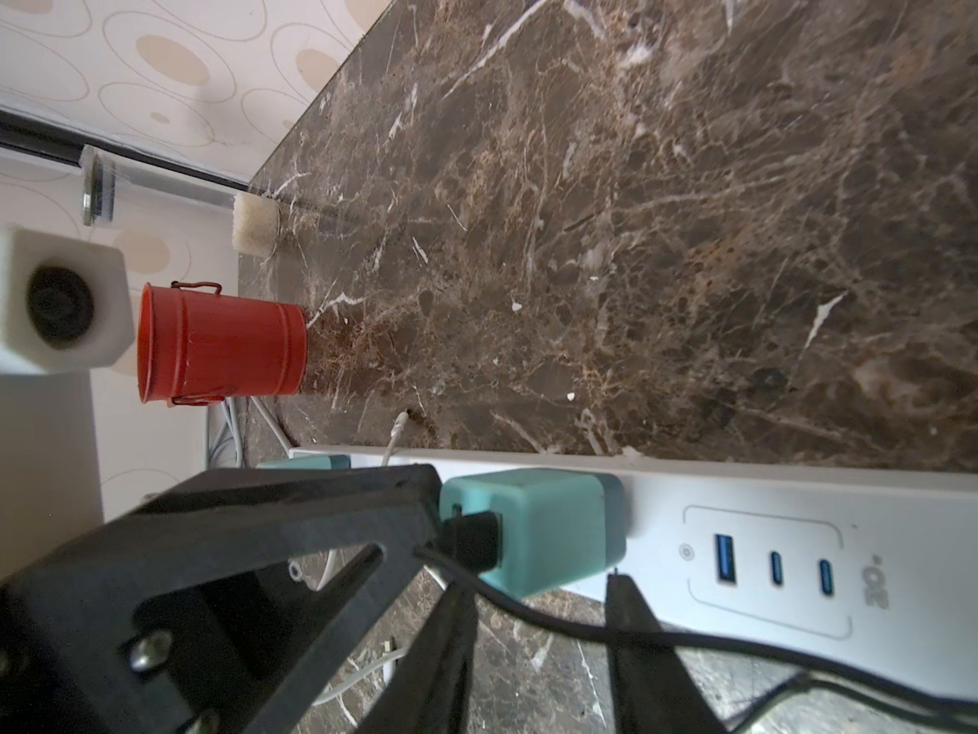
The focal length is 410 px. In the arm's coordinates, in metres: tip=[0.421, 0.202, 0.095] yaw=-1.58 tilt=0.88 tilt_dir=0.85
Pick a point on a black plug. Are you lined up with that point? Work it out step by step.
Black plug: pixel (472, 540)
Where the gripper would land if lowered straight down: (647, 542)
Offset right in the image ≈ -0.020 m
Offset up in the image ≈ 0.009 m
Image right, in the arm's axes = (cos(yaw), sin(yaw)) = (cos(-1.58), sin(-1.58)) = (-0.009, -1.000)
Image up, in the arm's axes = (-sin(yaw), cos(yaw)) = (1.000, -0.009)
Move = offset right × image right + offset up × image up = -0.020 × (-0.009, -1.000) + 0.009 × (1.000, -0.009) = (0.009, 0.020) m
New position = tip + move = (0.421, 0.202) + (0.009, 0.020) = (0.430, 0.222) m
Length of the move = √(0.009² + 0.020²) = 0.022 m
Lined up (within 0.02 m)? 0.022 ≥ 0.02, so no
